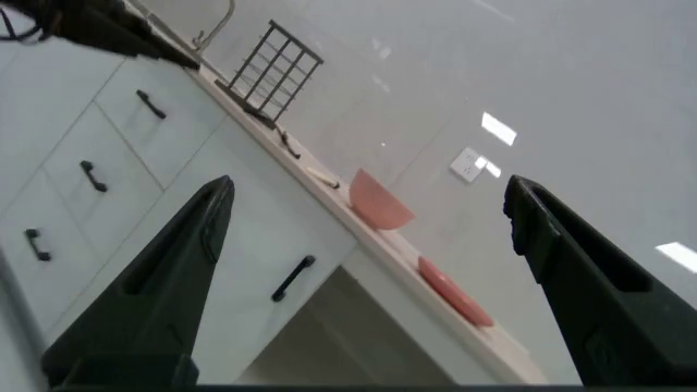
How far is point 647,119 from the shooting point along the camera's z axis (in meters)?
0.979

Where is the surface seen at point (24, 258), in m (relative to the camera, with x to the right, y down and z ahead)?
(-0.861, 0.162, 0.950)

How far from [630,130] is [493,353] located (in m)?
0.882

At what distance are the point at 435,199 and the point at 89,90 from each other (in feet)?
3.432

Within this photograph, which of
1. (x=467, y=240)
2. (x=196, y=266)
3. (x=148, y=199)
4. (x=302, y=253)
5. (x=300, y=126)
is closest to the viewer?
(x=196, y=266)

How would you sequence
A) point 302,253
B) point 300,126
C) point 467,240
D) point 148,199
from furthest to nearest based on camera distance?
point 300,126 > point 467,240 > point 148,199 > point 302,253

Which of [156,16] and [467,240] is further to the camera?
[156,16]

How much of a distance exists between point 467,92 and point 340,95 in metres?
0.466

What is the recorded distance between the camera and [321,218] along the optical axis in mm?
626

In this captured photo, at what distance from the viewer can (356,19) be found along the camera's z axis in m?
1.397

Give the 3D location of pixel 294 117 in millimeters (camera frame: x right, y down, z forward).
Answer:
(-203, -322, 1417)

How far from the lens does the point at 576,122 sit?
1.042 meters

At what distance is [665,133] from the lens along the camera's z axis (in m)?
0.958

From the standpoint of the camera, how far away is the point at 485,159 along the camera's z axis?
1119 millimetres

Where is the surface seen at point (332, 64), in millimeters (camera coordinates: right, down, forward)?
(-50, -524, 1395)

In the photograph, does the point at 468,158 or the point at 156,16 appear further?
the point at 156,16

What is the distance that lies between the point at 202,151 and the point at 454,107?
2.691 ft

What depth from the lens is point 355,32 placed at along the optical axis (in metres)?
1.386

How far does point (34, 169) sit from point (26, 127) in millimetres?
139

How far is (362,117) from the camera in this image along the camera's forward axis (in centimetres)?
130.9

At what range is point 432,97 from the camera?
1.222 meters

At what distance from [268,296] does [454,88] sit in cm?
93.3

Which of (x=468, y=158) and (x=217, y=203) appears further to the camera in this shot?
(x=468, y=158)
